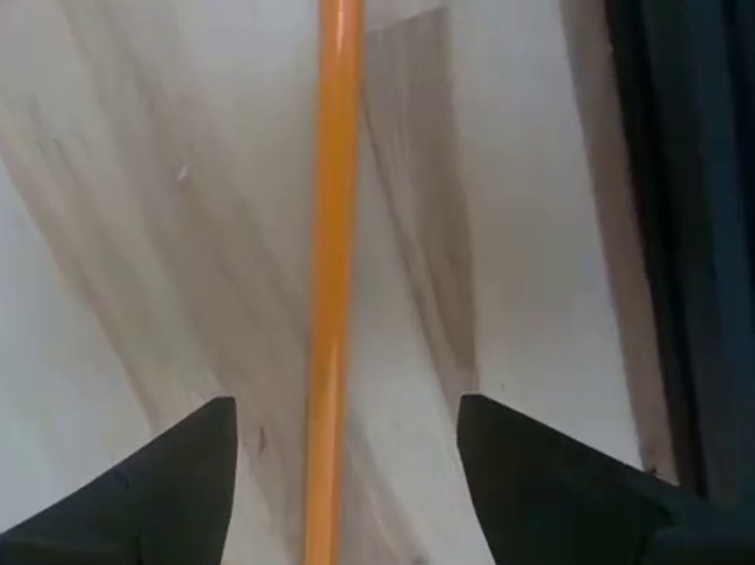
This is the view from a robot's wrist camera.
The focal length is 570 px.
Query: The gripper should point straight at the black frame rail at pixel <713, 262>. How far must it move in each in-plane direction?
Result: right: 6.8 cm, up: 2.8 cm
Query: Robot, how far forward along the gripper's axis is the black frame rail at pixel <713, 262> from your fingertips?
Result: approx. 0.8 cm
